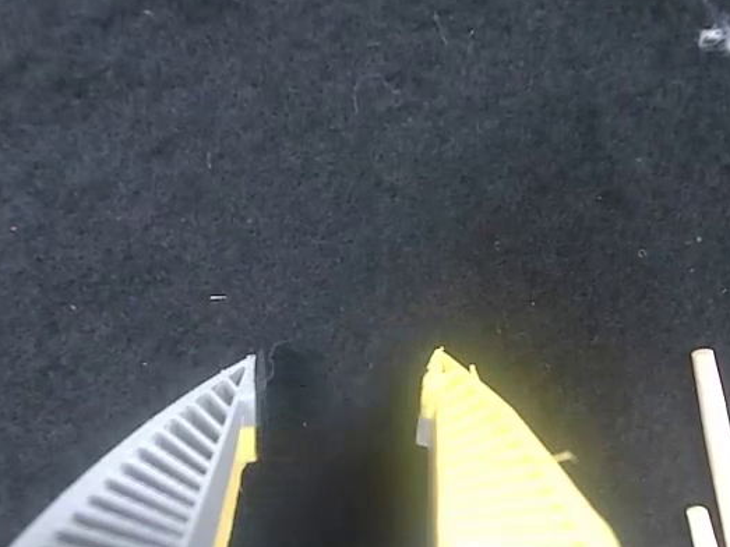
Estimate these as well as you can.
Does point (x=669, y=200) appear deeper in the image than point (x=204, y=55)? Yes or no? Yes
Along the viewing direction, how far away is point (x=286, y=299), in inches? ~5.0 inches
How much distance separates the camera from point (x=585, y=172), in inches? ~5.4 inches
How much distance separates the camera from point (x=454, y=73), in inches? ~5.1 inches
Compute the depth of point (x=117, y=355) in camera coordinates. Measure in inches. ~4.8 inches
Please tell me the depth of point (x=679, y=272) as seen from the camera. Measure in inches. ~5.7 inches
